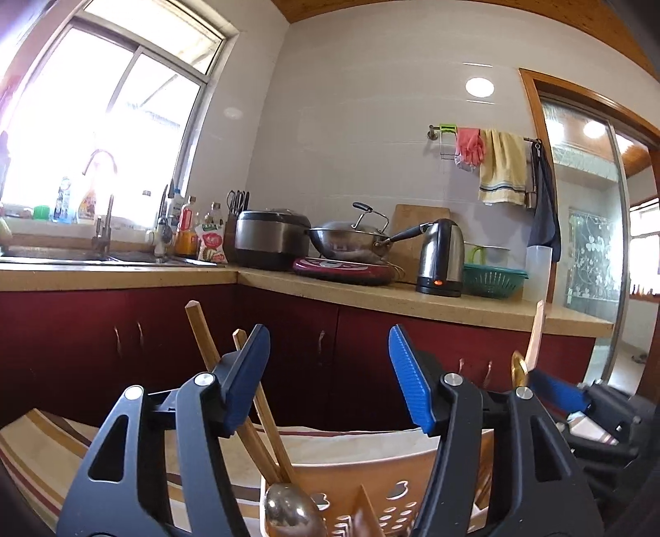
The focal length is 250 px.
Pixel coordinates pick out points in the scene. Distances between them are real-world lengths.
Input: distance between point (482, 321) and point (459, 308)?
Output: 6.2 centimetres
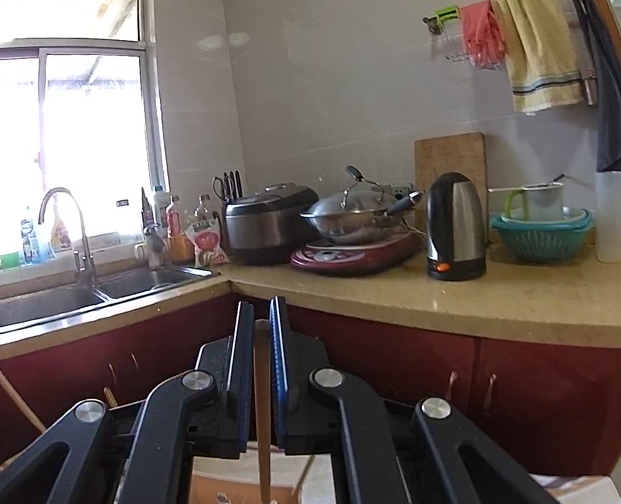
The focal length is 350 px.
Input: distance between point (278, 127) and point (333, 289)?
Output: 100.7 centimetres
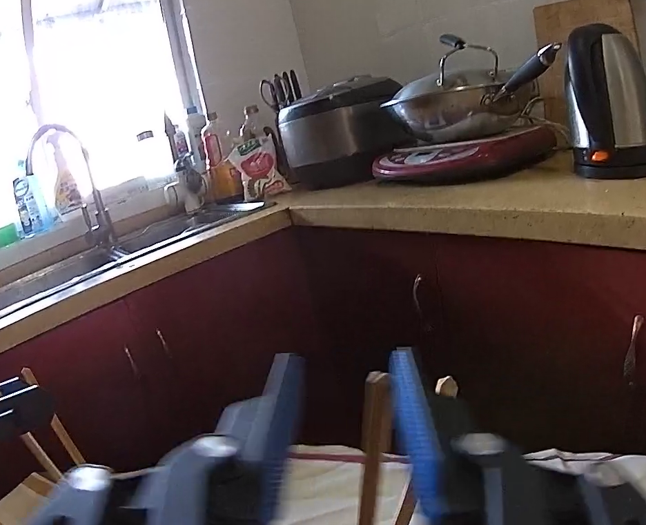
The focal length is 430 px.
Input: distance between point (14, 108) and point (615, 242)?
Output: 152.1 centimetres
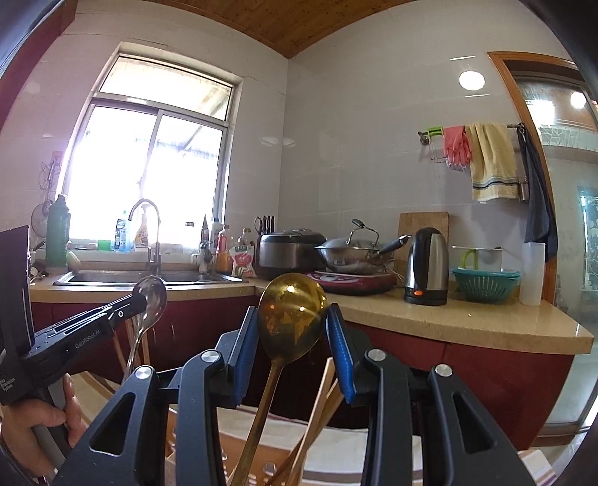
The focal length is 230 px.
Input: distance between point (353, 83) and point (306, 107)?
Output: 44.5 centimetres
